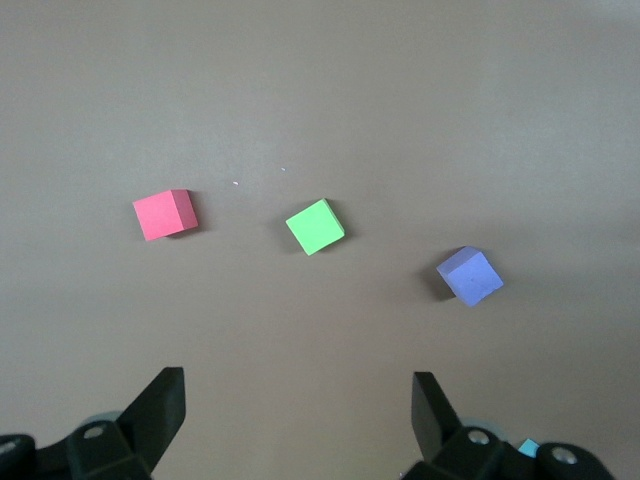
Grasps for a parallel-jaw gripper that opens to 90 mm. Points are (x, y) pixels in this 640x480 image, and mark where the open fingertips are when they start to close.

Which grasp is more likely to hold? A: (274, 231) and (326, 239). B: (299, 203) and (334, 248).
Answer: B

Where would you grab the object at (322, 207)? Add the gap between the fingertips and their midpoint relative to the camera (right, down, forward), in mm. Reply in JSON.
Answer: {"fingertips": [[293, 240], [340, 212]], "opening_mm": 81, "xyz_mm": [-10, -26, 573]}

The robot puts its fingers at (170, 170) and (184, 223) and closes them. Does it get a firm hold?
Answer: No

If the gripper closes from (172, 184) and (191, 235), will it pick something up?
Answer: Yes

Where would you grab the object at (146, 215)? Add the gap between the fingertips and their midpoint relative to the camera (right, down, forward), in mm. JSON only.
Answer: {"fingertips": [[161, 187], [174, 241]], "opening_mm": 83, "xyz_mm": [-236, -45, 588]}

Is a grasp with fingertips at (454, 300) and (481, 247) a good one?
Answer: Yes

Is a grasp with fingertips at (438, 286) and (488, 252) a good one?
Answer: Yes

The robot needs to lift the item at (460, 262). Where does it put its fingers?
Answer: [[444, 291], [490, 259]]

